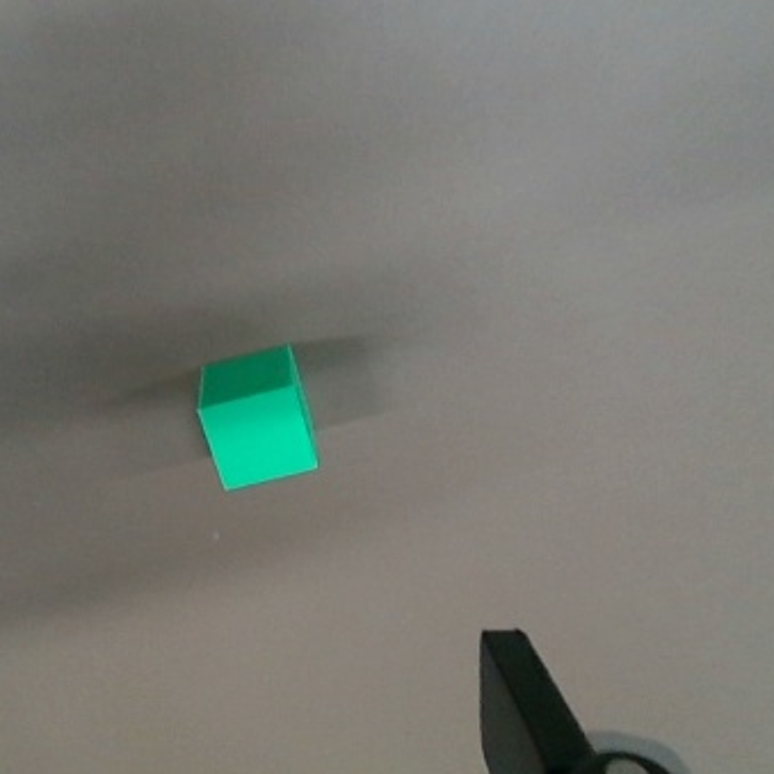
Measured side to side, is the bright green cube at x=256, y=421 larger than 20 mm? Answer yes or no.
yes
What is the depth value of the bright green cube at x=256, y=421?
308 mm
